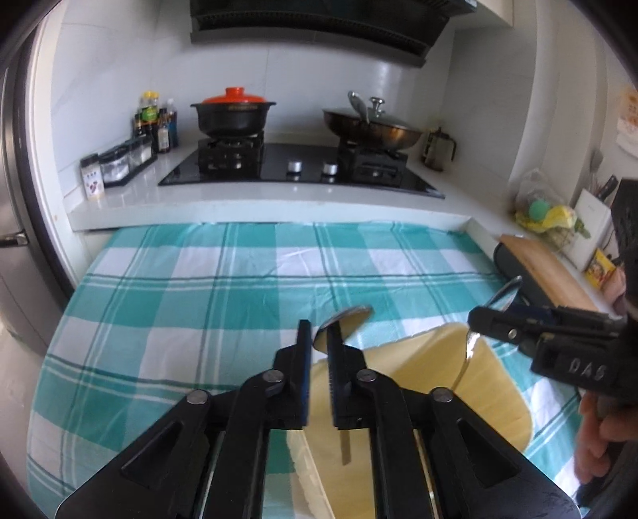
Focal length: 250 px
Prompt: Now find how far the surface at [355, 276] is from the surface at [109, 279]. Report lengths in cm. Tell me briefly.
Response: 42.2 cm

Prompt: Range to the surface at [115, 268] in cm? Tell me briefly.
Response: Around 32.8 cm.

Prompt: how far away is the surface at [382, 169] from the camera in this shot
Report lengths in cm. Tell me briefly.
Response: About 67.8 cm.

Prompt: Depth-wise, the surface at [109, 279] or the surface at [197, 95]: which comes first? Tell me briefly.
Response: The surface at [109, 279] is the nearer one.

